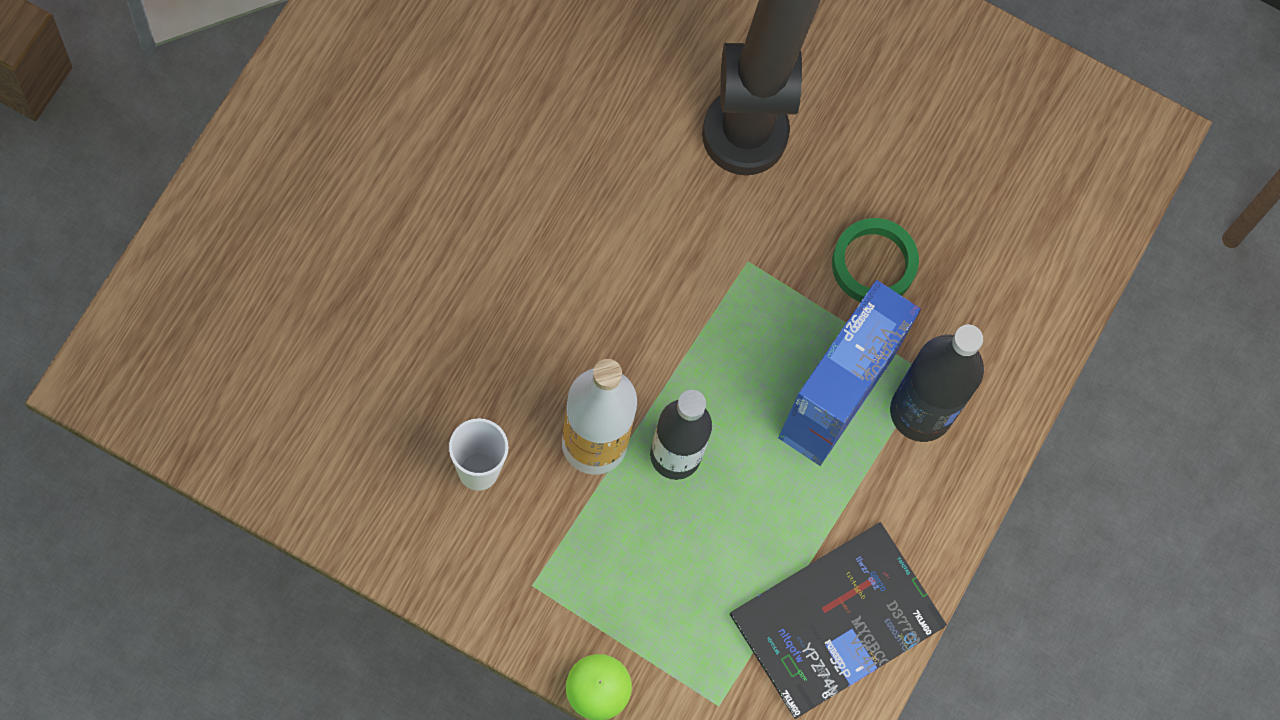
[request] Along the viewing direction, how far away is the book at x=837, y=620?
[reply] about 9.8ft
[request] How far do you reckon the book at x=837, y=620 is from the cup at x=478, y=452?
[reply] about 1.5ft
[request] How much further away from here is the spot at pixel x=918, y=691 than the spot at pixel x=924, y=149?
[reply] about 1.7ft
[request] Is it the case that the bottle at x=599, y=418 is closer to the camera than the spot at pixel x=204, y=81? Yes or no?
[reply] yes
[request] The cup at x=478, y=452 — depth?
[reply] about 9.9ft
[request] Kindly provide the distance between the spot at pixel x=749, y=154 and the bottle at x=599, y=418.
[reply] about 1.5ft
[request] Hey, which is nearer the camera, the spot at pixel x=1210, y=670 or the spot at pixel x=451, y=443?
[reply] the spot at pixel x=451, y=443
